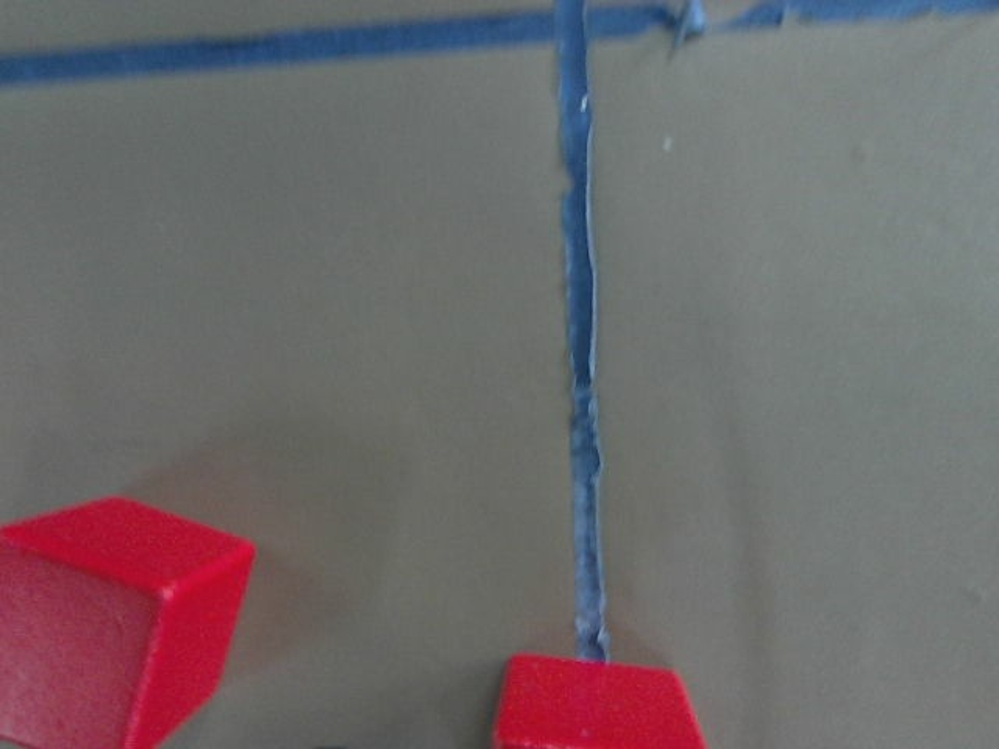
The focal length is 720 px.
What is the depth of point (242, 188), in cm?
21.9
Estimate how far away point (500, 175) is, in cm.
21.3
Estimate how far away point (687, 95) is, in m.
0.209
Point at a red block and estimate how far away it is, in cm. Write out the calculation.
Pixel: (559, 702)
Edges: (501, 702), (689, 702)
Size in pixels = 689 − 501 = 188 px
Actual size ≈ 5.0 cm
Distance = focal length × actual size / size in pixels = 720 × 5.0 / 188 = 19.1 cm
